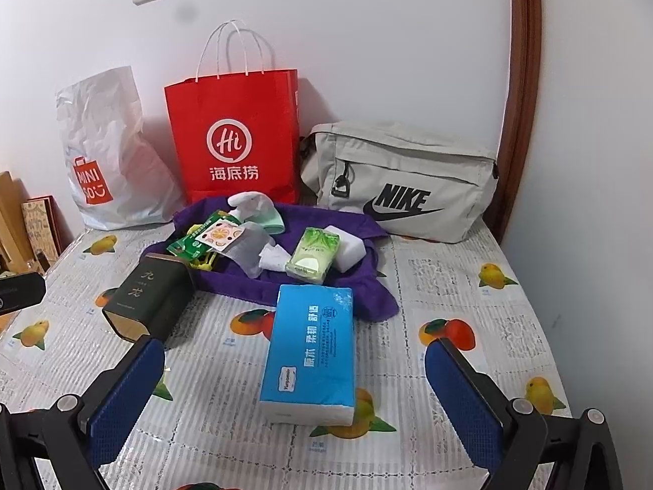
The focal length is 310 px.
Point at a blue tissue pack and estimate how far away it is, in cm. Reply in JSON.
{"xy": [309, 372], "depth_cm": 27.2}
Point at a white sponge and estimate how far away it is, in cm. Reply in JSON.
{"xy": [351, 251], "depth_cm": 43.2}
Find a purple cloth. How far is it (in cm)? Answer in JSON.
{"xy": [376, 305], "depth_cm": 38.5}
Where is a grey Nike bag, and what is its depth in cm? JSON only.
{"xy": [420, 183], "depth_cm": 48.3}
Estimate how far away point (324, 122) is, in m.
0.61
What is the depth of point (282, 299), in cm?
35.2
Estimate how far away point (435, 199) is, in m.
0.48
